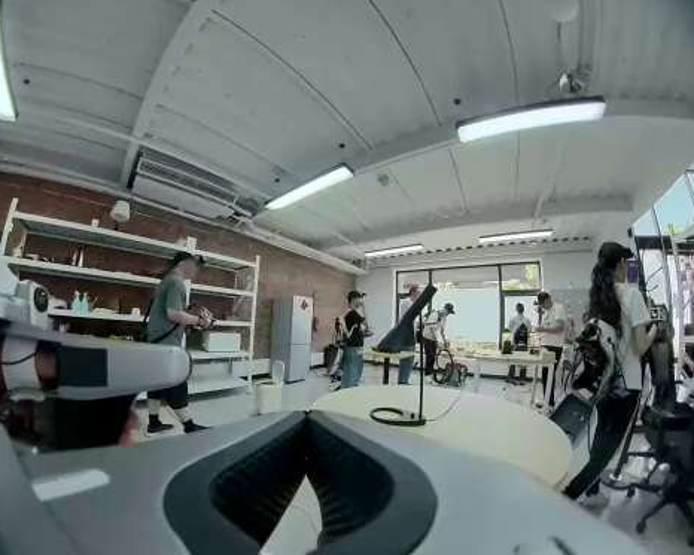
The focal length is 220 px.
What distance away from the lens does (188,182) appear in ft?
6.831

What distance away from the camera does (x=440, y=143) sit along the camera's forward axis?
1693 millimetres

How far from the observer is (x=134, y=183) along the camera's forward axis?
1721 mm

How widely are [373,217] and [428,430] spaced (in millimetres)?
3286

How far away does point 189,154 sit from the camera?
1.840 metres

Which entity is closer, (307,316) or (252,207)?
(252,207)

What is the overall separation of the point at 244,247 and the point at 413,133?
275.9 centimetres

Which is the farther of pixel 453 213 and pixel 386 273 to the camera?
pixel 386 273

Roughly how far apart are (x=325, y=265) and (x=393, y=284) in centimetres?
167.8

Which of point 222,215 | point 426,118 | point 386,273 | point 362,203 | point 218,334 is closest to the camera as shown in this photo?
point 426,118

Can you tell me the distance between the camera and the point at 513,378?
348.4cm

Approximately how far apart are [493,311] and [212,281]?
5187 mm

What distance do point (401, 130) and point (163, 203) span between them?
2.786 m

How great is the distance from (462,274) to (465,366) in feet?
6.718

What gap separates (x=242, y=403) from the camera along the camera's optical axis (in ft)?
6.883

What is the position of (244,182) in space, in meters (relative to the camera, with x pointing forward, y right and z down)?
(2.390, -1.159, -1.151)

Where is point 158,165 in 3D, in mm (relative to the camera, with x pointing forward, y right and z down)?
(1721, -1863, -1220)

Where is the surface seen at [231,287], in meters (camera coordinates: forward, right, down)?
(3.030, -1.695, 0.131)

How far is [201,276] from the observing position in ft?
8.722

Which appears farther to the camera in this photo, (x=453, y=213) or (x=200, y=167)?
(x=453, y=213)

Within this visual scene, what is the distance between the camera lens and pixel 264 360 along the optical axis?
3.283 meters

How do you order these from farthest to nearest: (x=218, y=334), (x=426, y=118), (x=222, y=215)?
1. (x=222, y=215)
2. (x=218, y=334)
3. (x=426, y=118)

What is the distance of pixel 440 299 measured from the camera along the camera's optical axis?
493.5cm
